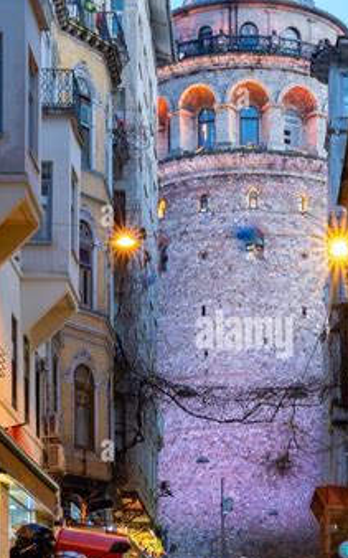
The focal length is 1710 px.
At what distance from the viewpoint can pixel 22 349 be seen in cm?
3407

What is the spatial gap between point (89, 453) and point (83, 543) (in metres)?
30.1

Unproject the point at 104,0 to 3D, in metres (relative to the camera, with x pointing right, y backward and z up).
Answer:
(-2.12, -53.30, 8.53)

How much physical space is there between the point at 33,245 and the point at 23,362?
7.82ft

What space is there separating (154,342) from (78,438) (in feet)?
107

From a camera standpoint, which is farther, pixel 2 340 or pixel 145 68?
pixel 145 68

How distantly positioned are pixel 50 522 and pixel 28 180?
37.4 feet

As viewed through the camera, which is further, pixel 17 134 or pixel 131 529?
pixel 131 529

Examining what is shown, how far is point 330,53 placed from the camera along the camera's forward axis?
70.1 metres

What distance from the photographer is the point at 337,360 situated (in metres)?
66.6

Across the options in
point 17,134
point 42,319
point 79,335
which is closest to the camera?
point 17,134

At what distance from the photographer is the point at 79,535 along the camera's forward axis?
47.2ft

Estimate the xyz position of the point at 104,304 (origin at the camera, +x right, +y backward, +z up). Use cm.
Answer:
(-188, -4659, -70)

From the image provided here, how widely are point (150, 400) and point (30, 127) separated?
90.5 feet

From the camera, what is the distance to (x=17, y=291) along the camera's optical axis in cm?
3322

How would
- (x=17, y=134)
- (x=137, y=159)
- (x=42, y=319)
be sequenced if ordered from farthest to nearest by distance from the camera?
1. (x=137, y=159)
2. (x=42, y=319)
3. (x=17, y=134)

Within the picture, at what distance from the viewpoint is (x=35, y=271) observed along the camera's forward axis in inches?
1363

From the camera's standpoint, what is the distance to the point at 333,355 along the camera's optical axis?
227 ft

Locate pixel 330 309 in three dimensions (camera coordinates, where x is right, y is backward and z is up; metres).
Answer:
(6.61, -72.02, -1.28)

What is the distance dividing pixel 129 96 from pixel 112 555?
145ft

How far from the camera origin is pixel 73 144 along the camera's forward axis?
122 feet

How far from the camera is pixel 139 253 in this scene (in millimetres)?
59338
